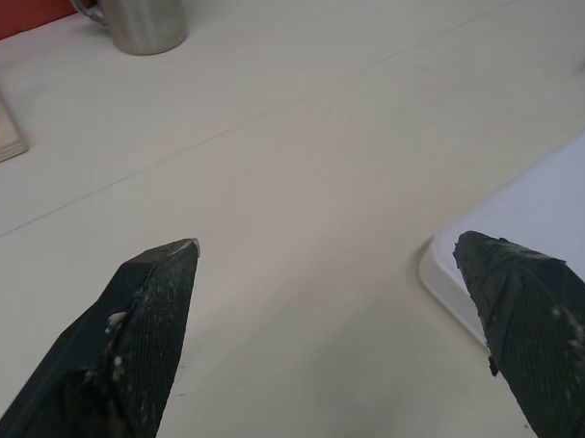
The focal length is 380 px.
Q1. Could you tell me how far apart the spot at pixel column 524, row 351 and the spot at pixel column 149, row 429 really are?
A: 1.3 inches
B: 2.8 inches
A1. B: 2.8 inches

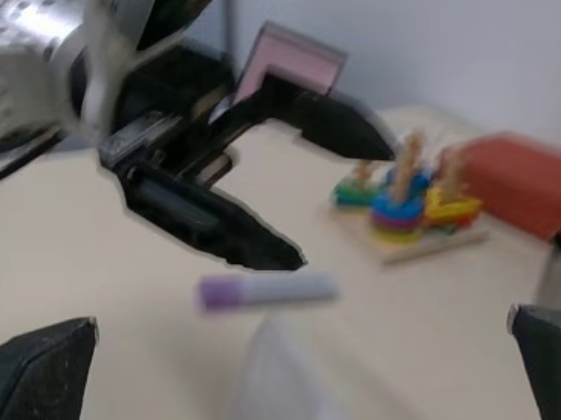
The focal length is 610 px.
Q2. Could you tell me how far apart the spot at pixel column 421, row 228 and the spot at pixel column 103, row 9 really are?
A: 17.2 inches
B: 9.8 inches
A2. A: 17.2 inches

